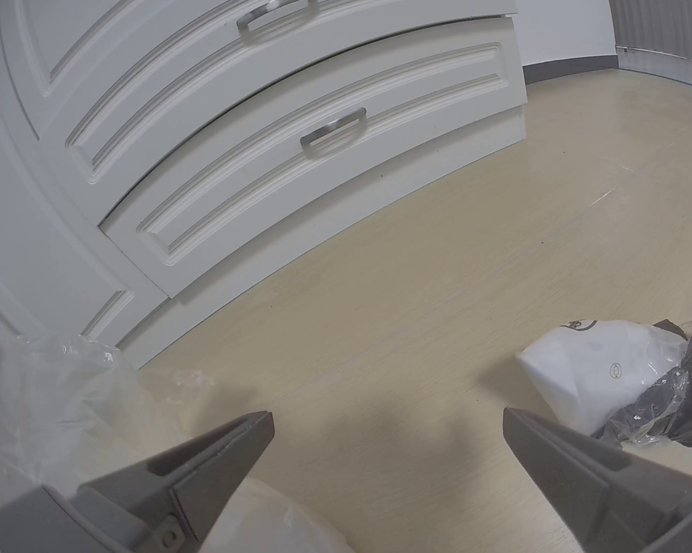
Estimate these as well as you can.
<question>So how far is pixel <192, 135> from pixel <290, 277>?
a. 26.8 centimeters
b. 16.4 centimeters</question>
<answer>a</answer>
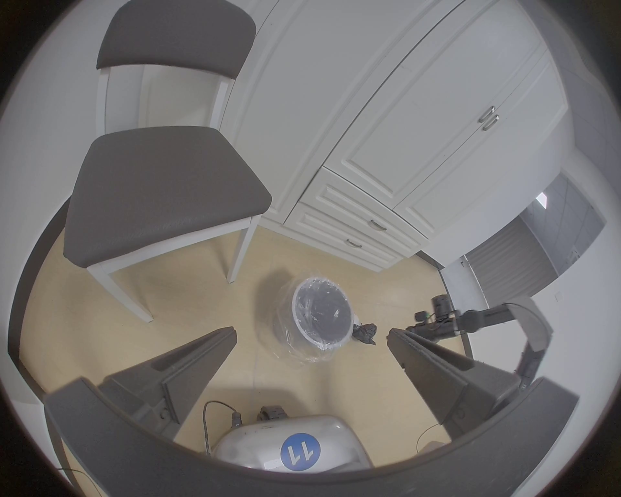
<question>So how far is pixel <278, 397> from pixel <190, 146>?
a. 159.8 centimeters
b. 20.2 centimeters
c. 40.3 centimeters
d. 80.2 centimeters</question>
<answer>d</answer>
